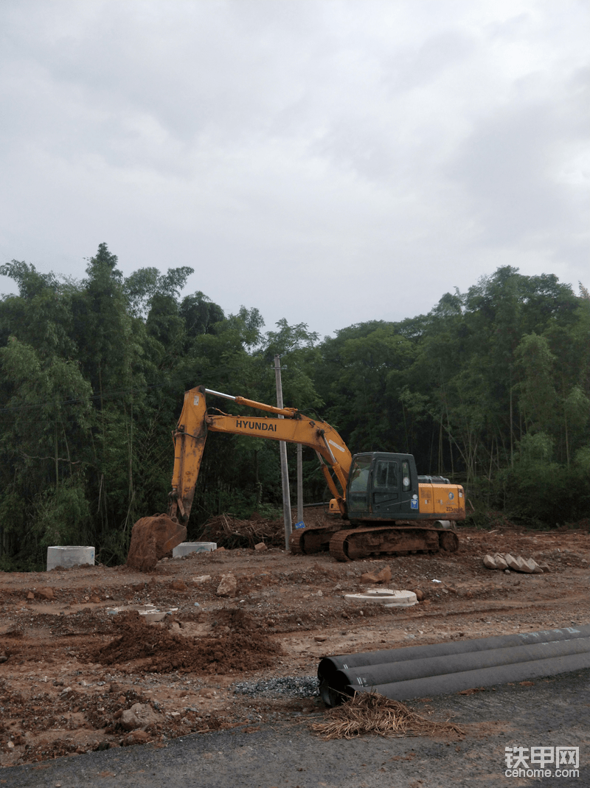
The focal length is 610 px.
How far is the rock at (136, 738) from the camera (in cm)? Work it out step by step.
Edges: (121, 743), (151, 739)
True span ~ 19.1 cm
Apparent span = sqrt((151 - 121)**2 + (743 - 739)**2) = 30 px
Distance = focal length * true span / apparent span = 610 * 19.1 / 30 = 388.4 cm
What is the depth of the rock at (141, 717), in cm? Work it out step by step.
Edges: (119, 719), (163, 719)
True span ~ 28.7 cm
Apparent span = 163 - 119 = 44 px
Distance = focal length * true span / apparent span = 610 * 28.7 / 44 = 397.9 cm
